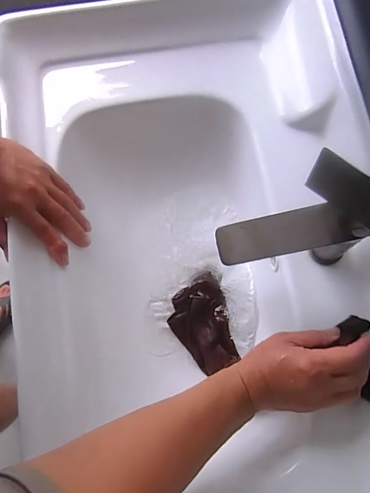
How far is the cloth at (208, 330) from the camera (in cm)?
58.1
